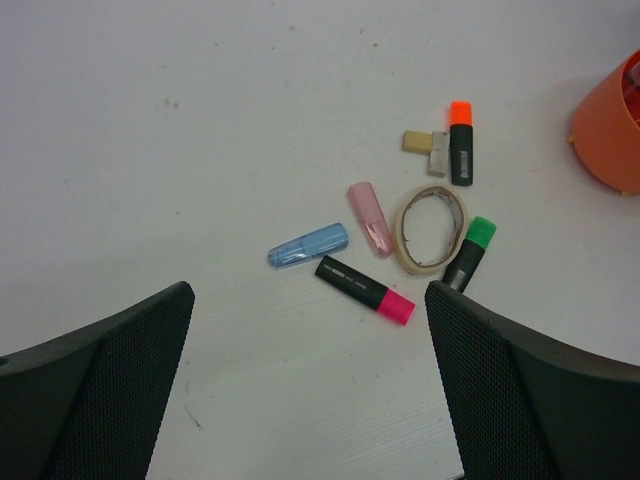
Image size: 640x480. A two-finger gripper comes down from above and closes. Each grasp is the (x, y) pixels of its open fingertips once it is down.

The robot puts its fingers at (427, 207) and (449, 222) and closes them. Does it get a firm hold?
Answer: No

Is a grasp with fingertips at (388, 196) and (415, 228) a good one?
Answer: Yes

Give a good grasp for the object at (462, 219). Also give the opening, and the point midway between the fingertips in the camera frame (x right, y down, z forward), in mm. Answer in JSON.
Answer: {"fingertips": [[390, 205], [427, 280]], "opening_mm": 90, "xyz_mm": [88, -1, 420]}

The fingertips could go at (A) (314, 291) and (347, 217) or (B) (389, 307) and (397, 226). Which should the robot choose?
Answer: A

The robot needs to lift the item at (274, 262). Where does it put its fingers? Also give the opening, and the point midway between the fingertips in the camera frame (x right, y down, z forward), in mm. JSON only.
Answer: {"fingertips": [[326, 292], [350, 260]], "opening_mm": 43, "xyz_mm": [13, 34, 403]}

